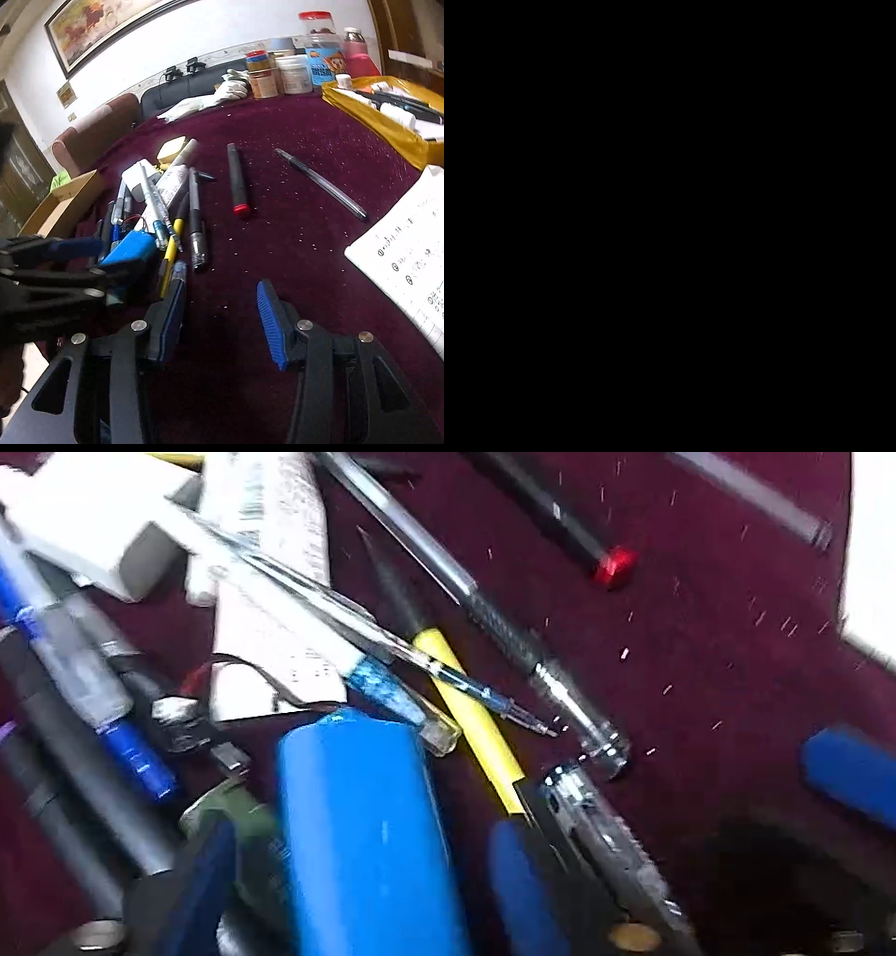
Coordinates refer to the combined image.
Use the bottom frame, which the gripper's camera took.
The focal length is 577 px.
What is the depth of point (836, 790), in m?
0.116
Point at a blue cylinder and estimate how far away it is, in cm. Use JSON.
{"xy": [370, 862], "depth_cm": 11.4}
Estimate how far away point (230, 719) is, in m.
0.158
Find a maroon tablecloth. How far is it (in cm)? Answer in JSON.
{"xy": [703, 627], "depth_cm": 16.3}
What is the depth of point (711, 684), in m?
0.152
